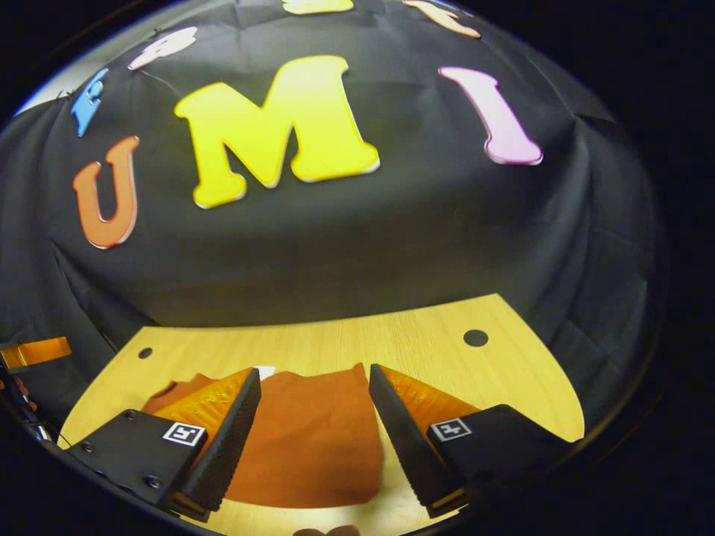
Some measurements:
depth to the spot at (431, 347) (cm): 42.9
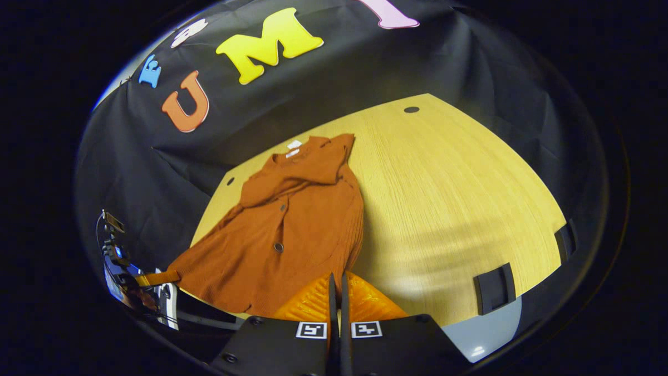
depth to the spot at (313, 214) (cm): 34.0
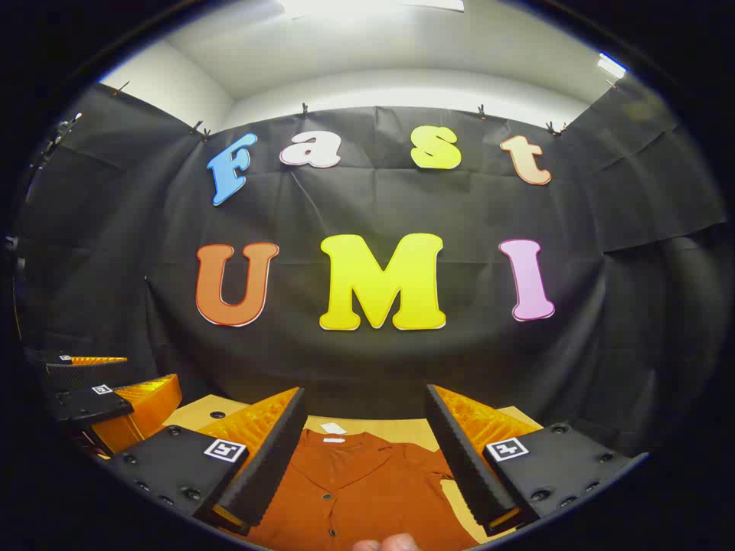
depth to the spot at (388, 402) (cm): 54.9
